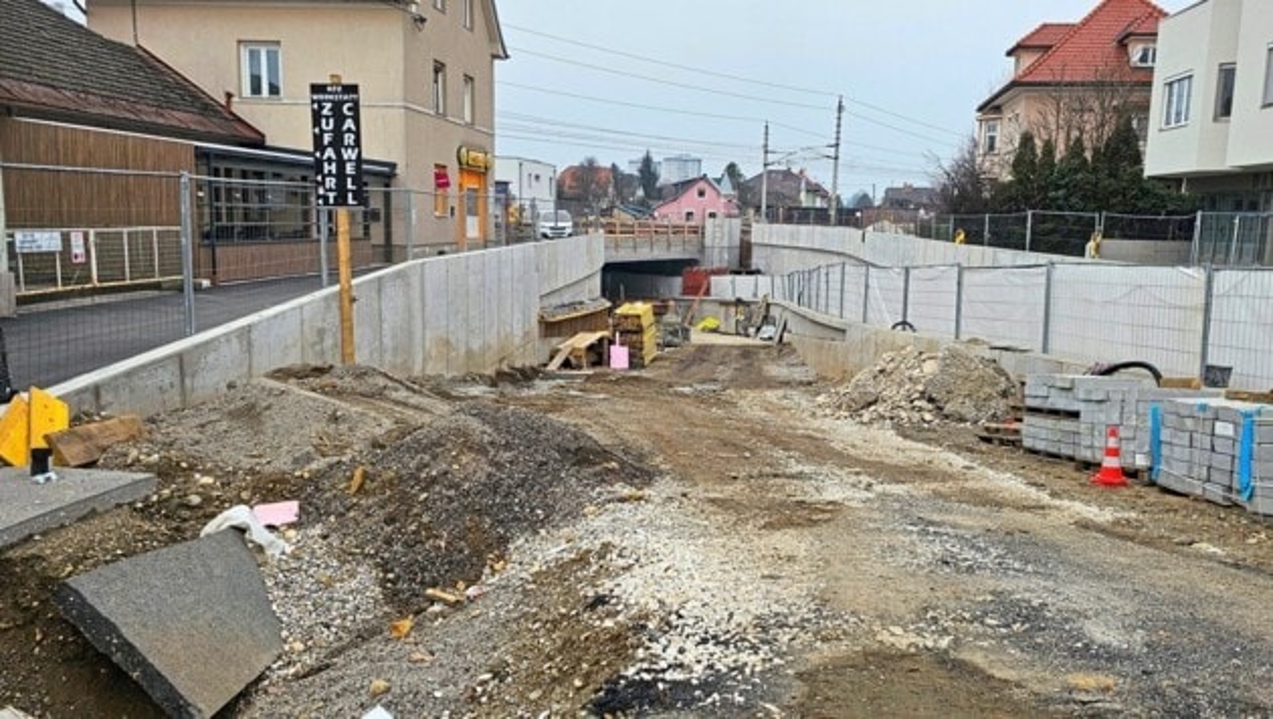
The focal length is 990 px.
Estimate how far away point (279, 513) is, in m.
7.39
